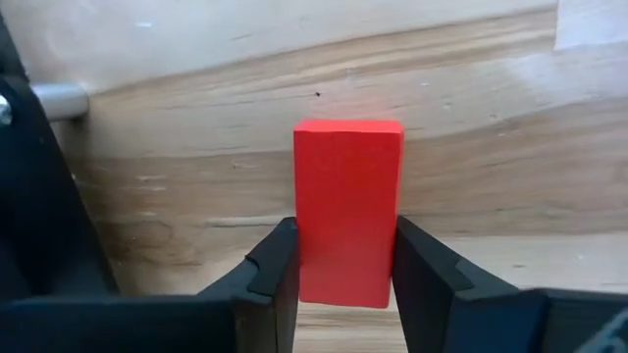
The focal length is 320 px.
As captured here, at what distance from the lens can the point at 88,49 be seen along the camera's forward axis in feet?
0.349

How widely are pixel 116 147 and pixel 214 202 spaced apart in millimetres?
42

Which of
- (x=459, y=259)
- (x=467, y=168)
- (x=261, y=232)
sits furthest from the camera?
(x=261, y=232)

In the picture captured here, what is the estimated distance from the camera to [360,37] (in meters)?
0.090

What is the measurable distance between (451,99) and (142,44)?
98mm

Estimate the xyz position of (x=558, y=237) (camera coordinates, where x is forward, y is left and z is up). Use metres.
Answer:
(0.100, -0.077, -0.019)

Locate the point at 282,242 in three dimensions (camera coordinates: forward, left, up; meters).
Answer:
(0.084, 0.009, -0.017)

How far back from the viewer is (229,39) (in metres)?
0.097

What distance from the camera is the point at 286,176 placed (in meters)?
0.110

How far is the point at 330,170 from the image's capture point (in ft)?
0.293

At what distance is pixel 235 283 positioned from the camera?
0.207 feet

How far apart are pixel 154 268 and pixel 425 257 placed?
11.5cm

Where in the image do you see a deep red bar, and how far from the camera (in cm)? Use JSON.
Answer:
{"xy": [347, 196], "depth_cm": 9.1}

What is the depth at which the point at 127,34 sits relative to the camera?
10.2 centimetres

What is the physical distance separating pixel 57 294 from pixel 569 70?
18.0cm

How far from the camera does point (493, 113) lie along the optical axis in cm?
9.1

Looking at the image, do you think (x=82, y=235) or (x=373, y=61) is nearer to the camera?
(x=373, y=61)

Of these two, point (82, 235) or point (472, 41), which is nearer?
point (472, 41)
